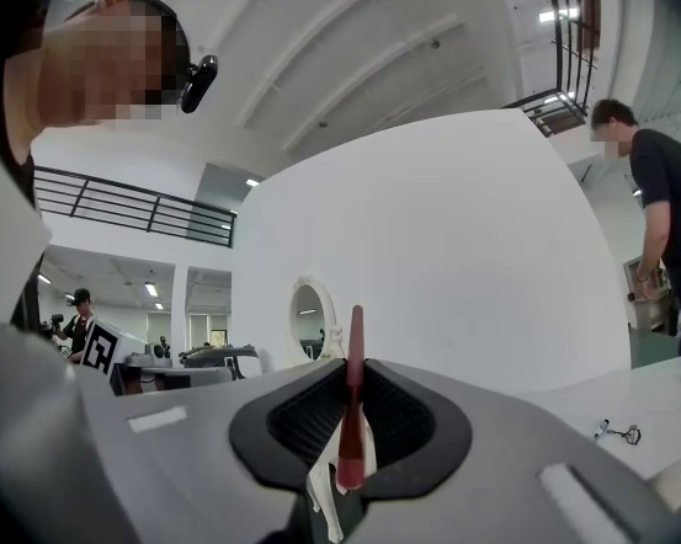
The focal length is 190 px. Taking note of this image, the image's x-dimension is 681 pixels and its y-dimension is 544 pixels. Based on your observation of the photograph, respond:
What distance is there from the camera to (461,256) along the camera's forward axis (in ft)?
2.327

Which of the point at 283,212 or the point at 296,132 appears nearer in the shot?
the point at 283,212

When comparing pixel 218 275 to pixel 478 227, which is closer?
pixel 478 227

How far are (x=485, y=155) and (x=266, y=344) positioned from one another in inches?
91.00

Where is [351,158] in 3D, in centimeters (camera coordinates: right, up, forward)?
(7.1, 87.6, 130.1)

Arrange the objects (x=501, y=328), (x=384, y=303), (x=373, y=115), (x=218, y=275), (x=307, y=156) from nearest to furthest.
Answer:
(x=501, y=328) → (x=384, y=303) → (x=218, y=275) → (x=373, y=115) → (x=307, y=156)

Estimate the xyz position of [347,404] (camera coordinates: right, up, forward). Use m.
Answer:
(0.003, -0.076, 0.093)

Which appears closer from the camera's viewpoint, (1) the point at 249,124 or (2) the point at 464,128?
(2) the point at 464,128

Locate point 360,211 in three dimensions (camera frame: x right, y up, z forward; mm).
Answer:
(123, 394, 1160)

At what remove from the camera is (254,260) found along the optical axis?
2343mm

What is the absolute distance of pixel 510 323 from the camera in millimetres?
532

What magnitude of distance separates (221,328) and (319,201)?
315.18 inches

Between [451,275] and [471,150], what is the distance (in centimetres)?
64.5

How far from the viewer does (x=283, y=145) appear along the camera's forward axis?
15.472ft

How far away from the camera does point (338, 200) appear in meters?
1.332

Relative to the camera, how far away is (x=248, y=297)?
235.3cm

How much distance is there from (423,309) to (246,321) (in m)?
2.266

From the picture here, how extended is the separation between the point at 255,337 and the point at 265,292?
0.595 meters

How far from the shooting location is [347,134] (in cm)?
446.3

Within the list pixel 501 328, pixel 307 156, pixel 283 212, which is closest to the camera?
pixel 501 328

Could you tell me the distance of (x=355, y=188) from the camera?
4.010 feet

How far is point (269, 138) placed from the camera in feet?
14.635

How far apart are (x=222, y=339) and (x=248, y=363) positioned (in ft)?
23.592
